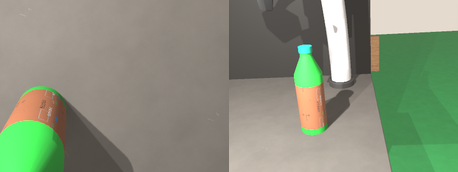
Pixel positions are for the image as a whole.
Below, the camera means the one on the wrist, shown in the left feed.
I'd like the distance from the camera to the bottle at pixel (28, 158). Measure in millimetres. 240 millimetres from the camera.
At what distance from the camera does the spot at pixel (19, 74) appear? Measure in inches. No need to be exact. That's 15 inches.
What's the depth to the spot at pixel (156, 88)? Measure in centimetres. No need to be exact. Its depth is about 42 centimetres.
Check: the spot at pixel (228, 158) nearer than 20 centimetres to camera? no
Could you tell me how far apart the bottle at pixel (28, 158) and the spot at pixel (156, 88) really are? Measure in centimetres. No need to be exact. roughly 22 centimetres
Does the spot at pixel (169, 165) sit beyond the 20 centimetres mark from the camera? yes
